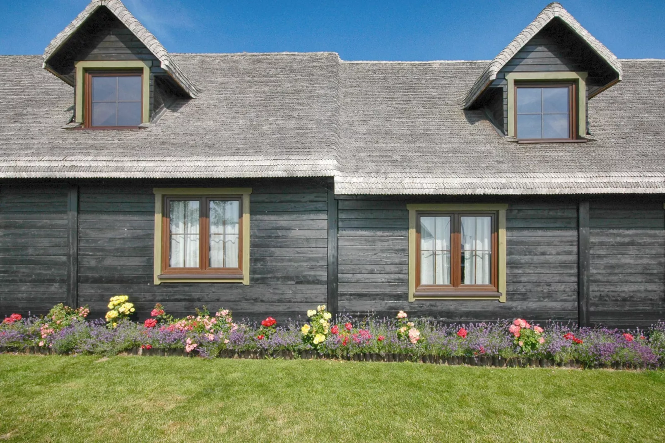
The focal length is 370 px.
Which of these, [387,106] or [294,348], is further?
[387,106]

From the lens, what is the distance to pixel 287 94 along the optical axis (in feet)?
29.0

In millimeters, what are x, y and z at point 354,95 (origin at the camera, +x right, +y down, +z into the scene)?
(558, -3174, 9438)

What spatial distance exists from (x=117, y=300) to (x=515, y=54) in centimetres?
928

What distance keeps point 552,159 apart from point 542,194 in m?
0.82

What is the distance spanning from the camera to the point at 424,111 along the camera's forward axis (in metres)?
8.75

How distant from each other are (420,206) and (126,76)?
22.4 feet

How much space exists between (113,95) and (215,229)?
152 inches

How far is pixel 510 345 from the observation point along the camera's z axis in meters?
6.30

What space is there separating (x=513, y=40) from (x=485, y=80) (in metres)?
0.97

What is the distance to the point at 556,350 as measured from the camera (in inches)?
240

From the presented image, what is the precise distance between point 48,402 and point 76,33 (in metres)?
7.06

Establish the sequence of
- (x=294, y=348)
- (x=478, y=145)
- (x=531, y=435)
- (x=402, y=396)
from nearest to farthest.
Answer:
(x=531, y=435) < (x=402, y=396) < (x=294, y=348) < (x=478, y=145)

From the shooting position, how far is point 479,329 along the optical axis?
275 inches

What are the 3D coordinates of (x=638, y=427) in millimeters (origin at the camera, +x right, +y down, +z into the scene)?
(3555, 2390, 4359)

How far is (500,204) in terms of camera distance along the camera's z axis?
23.4ft

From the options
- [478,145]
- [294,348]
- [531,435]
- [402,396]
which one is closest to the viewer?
[531,435]

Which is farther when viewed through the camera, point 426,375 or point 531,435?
point 426,375

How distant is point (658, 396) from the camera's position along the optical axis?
16.8 ft

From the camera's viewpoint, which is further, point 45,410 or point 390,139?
point 390,139

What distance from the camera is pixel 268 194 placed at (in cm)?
726

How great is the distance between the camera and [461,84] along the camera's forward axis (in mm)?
9711

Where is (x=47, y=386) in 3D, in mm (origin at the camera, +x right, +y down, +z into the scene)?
(-3924, 2280, 5168)
